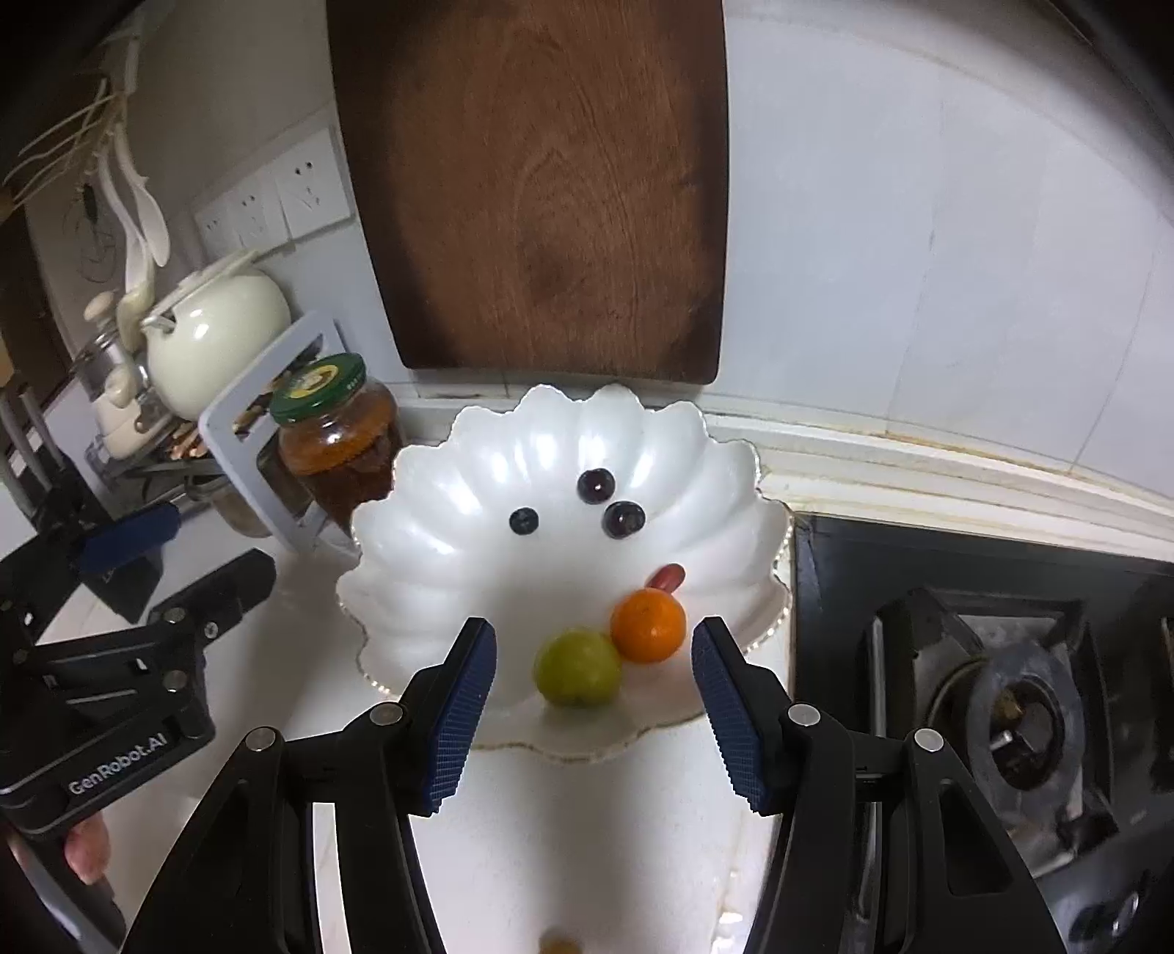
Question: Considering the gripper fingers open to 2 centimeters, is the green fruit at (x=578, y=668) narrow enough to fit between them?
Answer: no

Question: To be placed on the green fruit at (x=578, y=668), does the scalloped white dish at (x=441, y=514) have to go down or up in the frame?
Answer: down

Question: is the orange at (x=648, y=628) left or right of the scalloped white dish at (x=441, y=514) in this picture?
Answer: right

